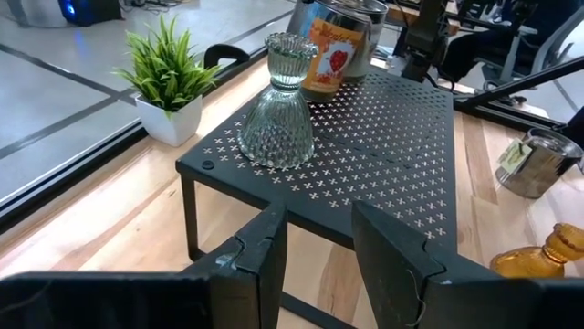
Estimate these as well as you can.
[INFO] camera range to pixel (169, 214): 35.7 cm
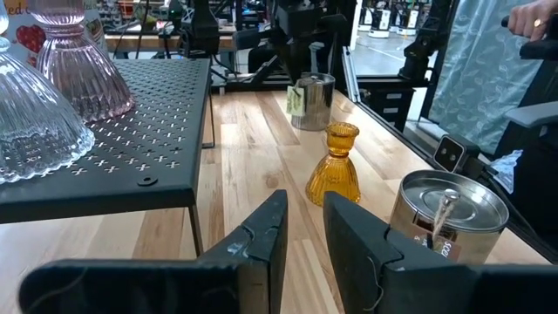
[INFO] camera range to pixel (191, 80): 31.5 cm
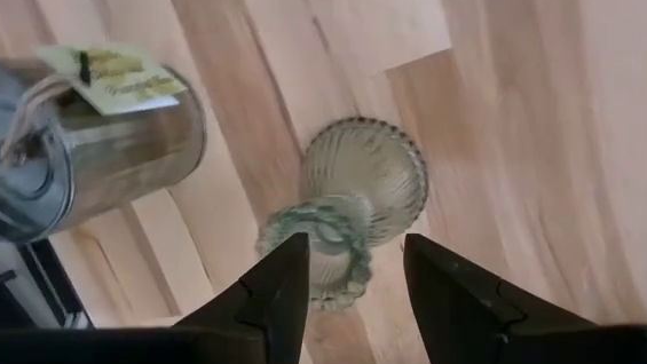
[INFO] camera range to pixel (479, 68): 17.0 cm
